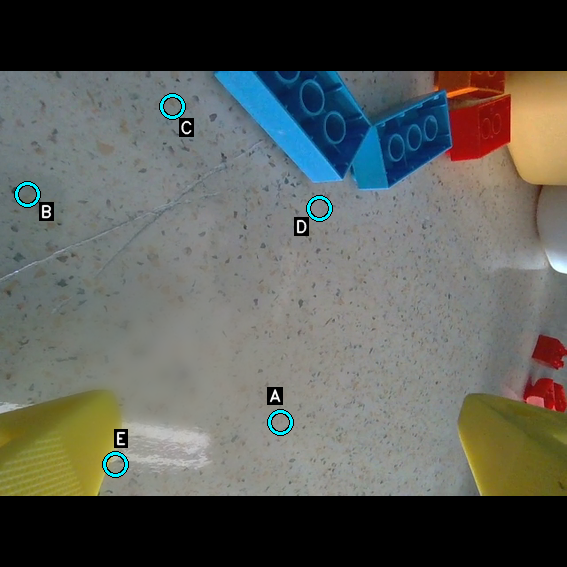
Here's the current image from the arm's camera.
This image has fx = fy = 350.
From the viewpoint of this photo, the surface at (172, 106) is 0.13m away.
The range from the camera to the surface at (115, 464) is 0.13m.
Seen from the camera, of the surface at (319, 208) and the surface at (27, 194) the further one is the surface at (319, 208).
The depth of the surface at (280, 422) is 0.19m.
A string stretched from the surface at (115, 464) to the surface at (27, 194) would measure 0.10m.
